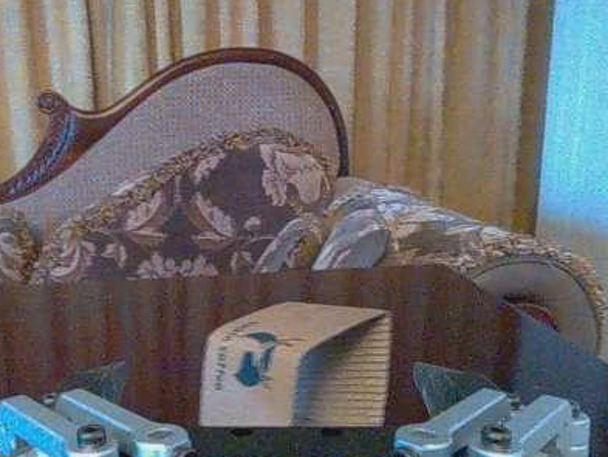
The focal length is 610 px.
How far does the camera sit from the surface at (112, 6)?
The depth is 1.98 m.
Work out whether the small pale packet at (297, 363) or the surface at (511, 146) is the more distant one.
My answer is the surface at (511, 146).
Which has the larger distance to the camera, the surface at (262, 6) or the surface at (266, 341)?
The farther one is the surface at (262, 6).
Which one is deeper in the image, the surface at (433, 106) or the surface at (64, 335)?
That's the surface at (433, 106).
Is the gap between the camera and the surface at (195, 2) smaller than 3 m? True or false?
True
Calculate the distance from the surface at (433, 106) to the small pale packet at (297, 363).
Roughly 2.26 m in a straight line.
